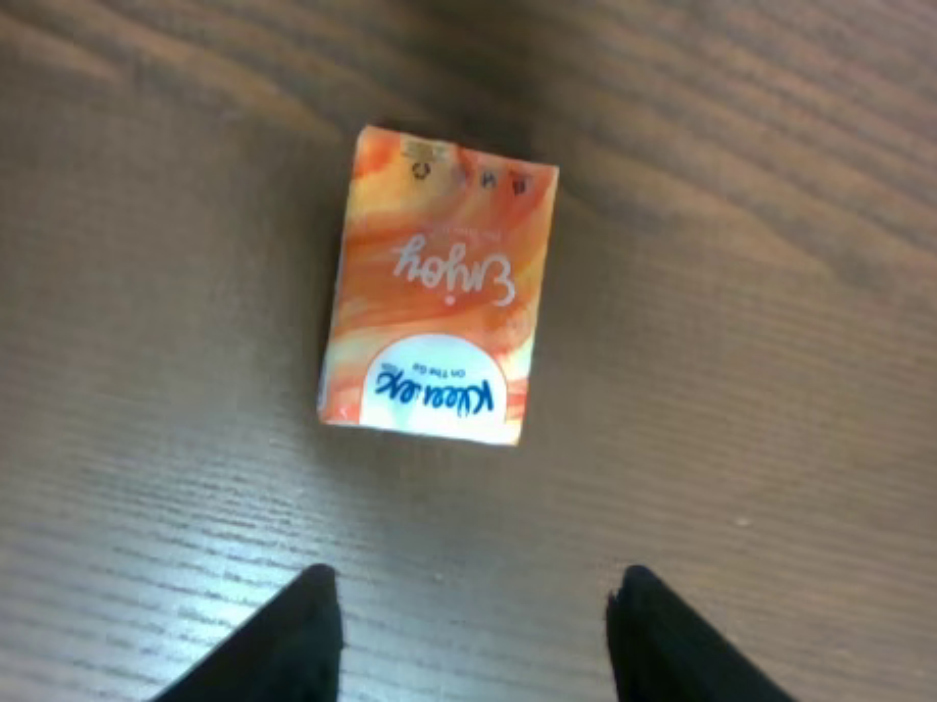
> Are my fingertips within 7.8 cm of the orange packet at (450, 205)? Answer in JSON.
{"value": false}
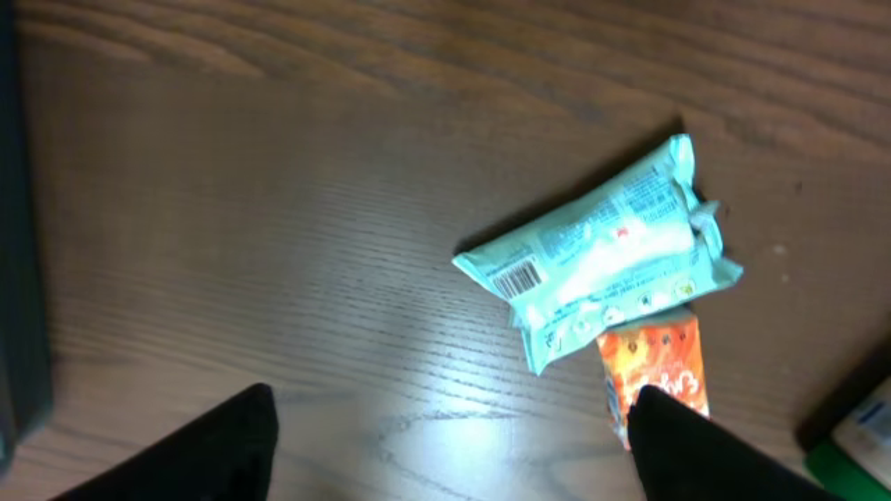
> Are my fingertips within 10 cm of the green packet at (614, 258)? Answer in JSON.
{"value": false}
